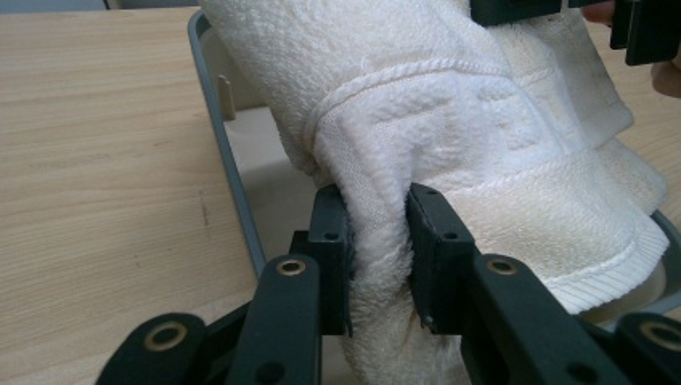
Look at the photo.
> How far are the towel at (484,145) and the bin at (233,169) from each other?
approx. 101 millimeters
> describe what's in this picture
A black gripper is pinching a white terry towel over a grey-rimmed bin on a light wooden table, with part of another black gripper and a hand at the upper right.
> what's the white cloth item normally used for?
drying things off
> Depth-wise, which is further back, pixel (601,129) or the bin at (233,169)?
pixel (601,129)
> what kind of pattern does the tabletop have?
light wood grain
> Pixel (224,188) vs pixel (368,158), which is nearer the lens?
pixel (368,158)
